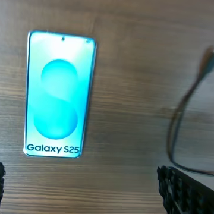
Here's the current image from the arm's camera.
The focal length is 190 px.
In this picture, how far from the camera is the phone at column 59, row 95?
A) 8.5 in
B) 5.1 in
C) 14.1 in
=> A
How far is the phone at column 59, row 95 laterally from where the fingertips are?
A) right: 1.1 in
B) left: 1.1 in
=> B
